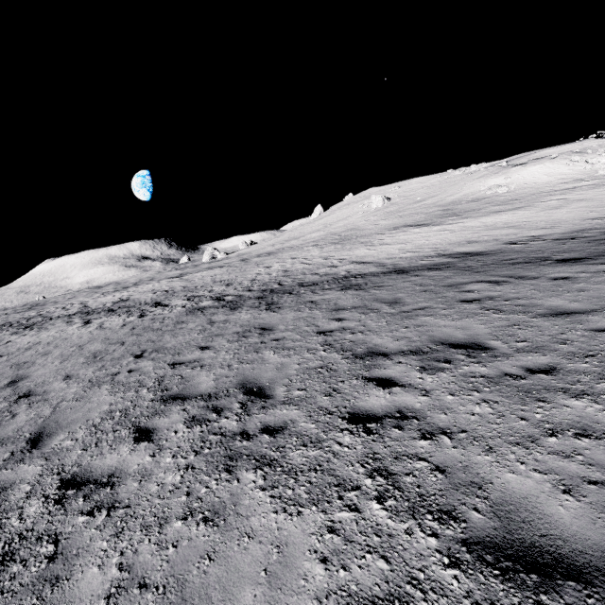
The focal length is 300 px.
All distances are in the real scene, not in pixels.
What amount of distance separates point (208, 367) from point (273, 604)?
563 cm

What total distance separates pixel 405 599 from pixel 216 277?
99.9 feet

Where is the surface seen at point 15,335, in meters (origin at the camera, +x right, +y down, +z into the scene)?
(-19.81, 2.25, 20.89)

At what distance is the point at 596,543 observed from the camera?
89.9 inches

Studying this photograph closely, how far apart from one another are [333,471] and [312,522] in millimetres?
642

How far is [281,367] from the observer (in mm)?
6602

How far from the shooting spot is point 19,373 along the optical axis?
10.6 metres

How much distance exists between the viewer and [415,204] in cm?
4484

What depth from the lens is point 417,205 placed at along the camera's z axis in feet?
143

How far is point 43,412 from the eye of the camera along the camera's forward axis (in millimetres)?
6820

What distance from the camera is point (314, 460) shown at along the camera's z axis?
12.1ft

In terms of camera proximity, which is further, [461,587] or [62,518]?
[62,518]

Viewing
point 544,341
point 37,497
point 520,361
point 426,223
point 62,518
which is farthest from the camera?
point 426,223

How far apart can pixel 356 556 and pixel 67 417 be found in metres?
6.57

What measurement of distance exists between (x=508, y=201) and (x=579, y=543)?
113 ft

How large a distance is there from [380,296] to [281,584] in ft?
30.5

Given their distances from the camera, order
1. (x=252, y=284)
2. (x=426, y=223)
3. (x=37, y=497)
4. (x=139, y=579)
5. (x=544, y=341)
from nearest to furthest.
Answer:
1. (x=139, y=579)
2. (x=37, y=497)
3. (x=544, y=341)
4. (x=252, y=284)
5. (x=426, y=223)

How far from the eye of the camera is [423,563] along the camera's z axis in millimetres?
2383

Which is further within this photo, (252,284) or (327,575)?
(252,284)

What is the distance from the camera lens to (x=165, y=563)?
2807mm

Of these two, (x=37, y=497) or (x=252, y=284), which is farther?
(x=252, y=284)

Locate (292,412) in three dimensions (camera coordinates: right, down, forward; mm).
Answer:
(-158, 1749, 4805)

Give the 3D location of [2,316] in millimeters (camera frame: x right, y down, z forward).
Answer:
(-44431, 2029, 44781)
